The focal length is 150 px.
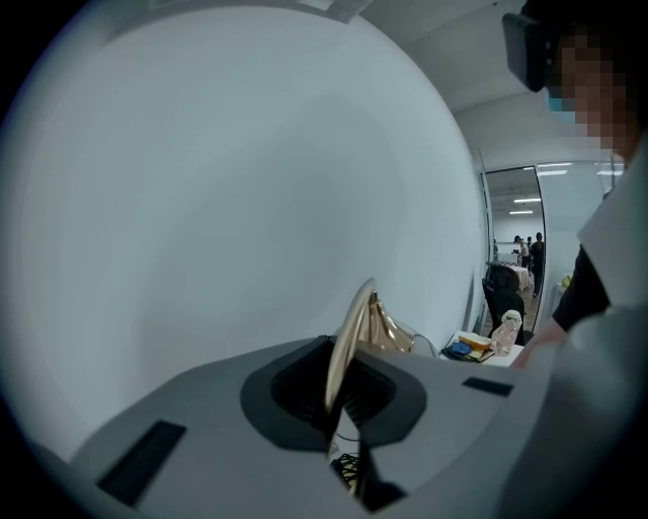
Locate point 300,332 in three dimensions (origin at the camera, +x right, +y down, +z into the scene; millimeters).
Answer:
(-30, 93, 178)

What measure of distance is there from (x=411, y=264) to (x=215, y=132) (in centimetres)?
38.8

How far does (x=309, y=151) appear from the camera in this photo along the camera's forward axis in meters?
0.18

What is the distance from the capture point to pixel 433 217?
37.0 cm

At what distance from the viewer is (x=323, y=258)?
0.630 ft

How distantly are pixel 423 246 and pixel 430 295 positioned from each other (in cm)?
14.5

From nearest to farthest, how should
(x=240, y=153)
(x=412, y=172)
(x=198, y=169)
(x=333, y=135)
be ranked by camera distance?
1. (x=198, y=169)
2. (x=240, y=153)
3. (x=333, y=135)
4. (x=412, y=172)

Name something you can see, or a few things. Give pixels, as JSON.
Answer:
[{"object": "lamp", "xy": [350, 327]}]

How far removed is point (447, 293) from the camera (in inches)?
17.44

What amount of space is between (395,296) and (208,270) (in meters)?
0.30

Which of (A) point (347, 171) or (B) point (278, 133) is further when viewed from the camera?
(A) point (347, 171)

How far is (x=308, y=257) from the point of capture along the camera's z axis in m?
0.18

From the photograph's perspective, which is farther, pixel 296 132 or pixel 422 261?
pixel 422 261

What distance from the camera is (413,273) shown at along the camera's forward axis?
30.8cm

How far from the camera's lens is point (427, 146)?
37.5cm

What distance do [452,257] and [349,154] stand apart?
519mm

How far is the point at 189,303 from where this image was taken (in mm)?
115

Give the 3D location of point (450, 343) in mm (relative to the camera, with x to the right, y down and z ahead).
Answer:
(555, 373, 511)
